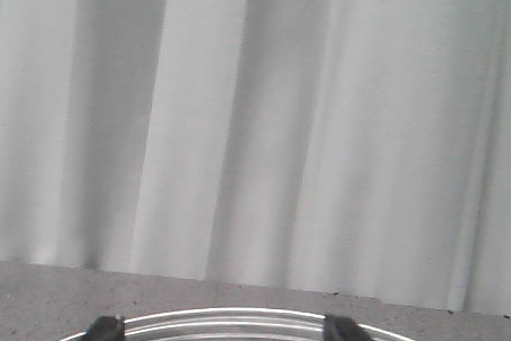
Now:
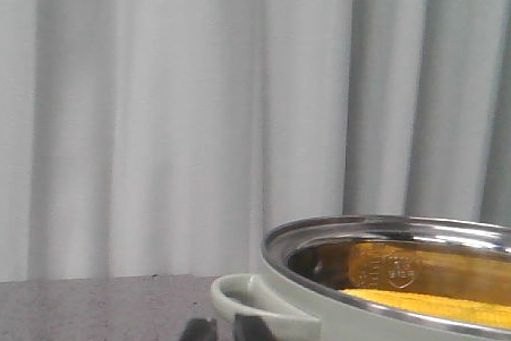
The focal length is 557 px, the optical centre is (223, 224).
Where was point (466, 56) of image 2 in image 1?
out of view
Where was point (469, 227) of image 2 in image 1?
out of view
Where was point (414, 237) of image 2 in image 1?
out of view
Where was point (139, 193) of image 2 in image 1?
[331, 202]
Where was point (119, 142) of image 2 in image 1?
[315, 144]
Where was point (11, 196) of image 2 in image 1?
[199, 193]
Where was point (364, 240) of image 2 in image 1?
out of view
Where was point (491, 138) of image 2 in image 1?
out of view
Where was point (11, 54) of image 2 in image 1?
[216, 46]
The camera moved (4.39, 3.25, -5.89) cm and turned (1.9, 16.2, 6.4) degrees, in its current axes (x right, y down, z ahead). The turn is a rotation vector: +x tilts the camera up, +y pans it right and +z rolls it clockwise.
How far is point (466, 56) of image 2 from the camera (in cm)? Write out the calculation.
Same point in image 1: out of view, so can't triangulate
Estimated depth ≈ 77.5 cm
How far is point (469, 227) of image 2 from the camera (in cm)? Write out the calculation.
Same point in image 1: out of view, so can't triangulate
Estimated depth ≈ 45.0 cm
